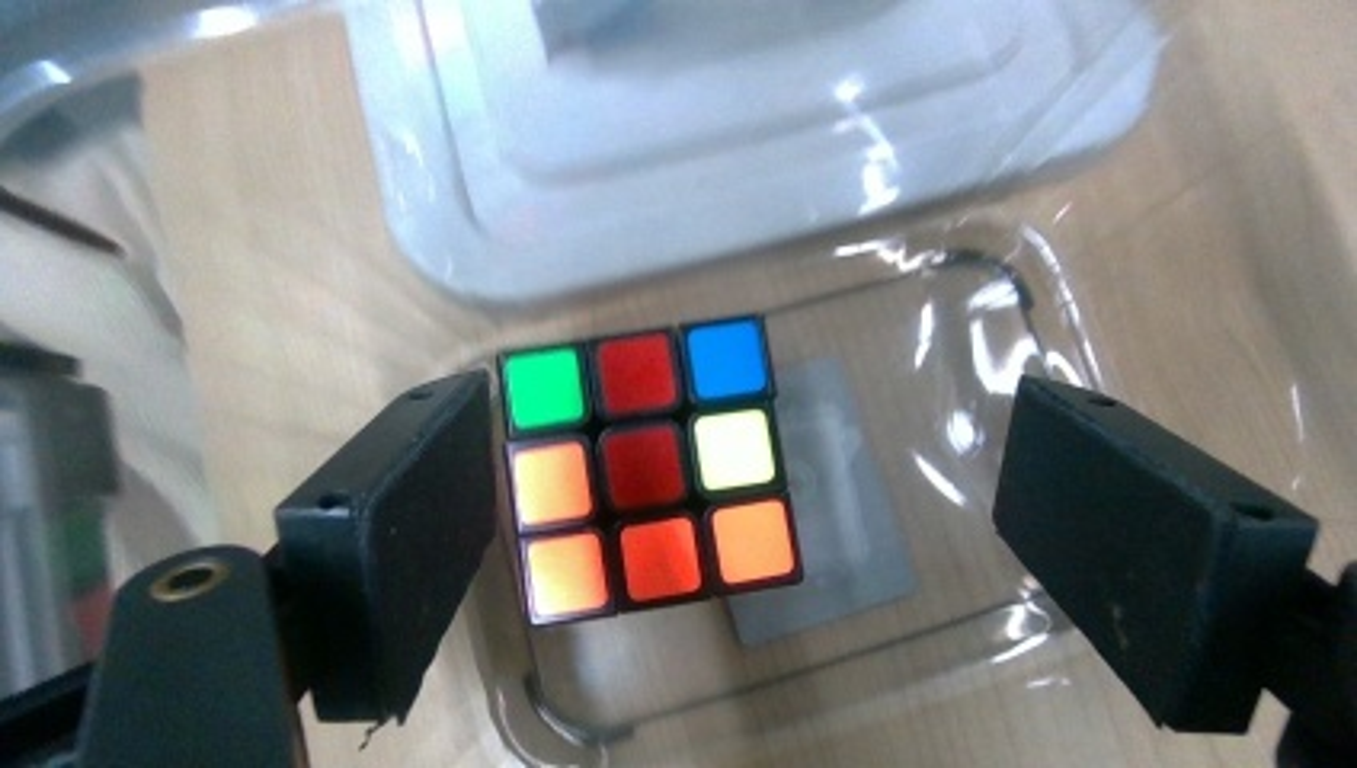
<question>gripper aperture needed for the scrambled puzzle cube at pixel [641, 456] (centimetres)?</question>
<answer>5.6 cm.</answer>
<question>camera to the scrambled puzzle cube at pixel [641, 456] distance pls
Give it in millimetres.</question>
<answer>145 mm.</answer>
